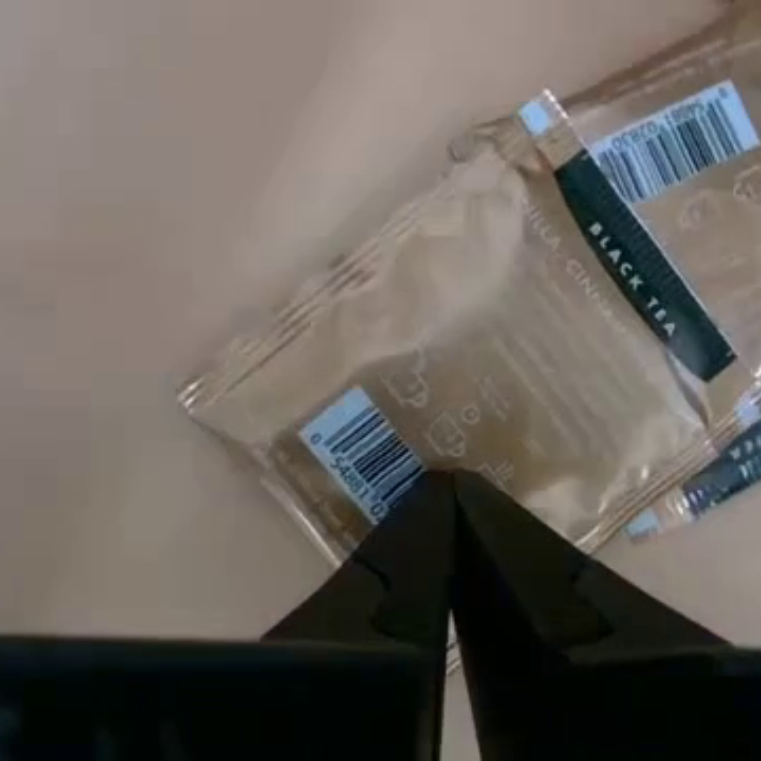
the barcode @ <696, 134> lateral side: right
